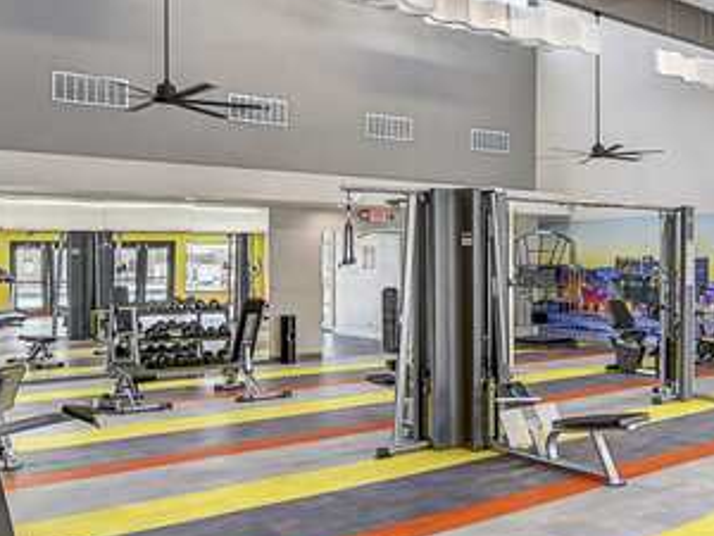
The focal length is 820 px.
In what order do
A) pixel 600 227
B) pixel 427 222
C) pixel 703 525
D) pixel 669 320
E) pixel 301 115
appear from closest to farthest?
pixel 703 525 → pixel 427 222 → pixel 669 320 → pixel 301 115 → pixel 600 227

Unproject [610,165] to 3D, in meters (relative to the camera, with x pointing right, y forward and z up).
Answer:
(4.30, 13.48, 1.75)

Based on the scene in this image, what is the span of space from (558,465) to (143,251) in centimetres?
1106

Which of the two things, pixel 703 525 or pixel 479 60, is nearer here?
pixel 703 525

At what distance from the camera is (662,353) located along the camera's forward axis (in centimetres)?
836

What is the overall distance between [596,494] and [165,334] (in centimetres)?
747

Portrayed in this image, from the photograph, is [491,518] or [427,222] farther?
[427,222]

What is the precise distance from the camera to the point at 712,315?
11.9m

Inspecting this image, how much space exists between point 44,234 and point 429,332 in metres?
10.7

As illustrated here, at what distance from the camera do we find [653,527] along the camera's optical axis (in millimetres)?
4440

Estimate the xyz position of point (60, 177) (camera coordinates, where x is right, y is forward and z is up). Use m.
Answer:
(-3.29, 10.29, 1.04)

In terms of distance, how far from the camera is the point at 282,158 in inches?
460

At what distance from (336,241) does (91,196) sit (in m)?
4.67

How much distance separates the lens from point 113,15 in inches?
422

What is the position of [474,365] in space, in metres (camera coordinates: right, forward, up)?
(0.97, 6.69, -0.80)

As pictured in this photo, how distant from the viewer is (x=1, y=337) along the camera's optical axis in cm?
1599

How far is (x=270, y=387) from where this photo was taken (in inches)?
407

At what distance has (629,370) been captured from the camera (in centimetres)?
1053

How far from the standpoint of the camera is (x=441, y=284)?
6732mm

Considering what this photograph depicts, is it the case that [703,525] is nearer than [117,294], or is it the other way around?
[703,525]

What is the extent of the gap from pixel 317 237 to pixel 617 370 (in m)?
5.09

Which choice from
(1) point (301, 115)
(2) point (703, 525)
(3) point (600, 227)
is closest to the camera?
(2) point (703, 525)

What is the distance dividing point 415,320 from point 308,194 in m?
5.28
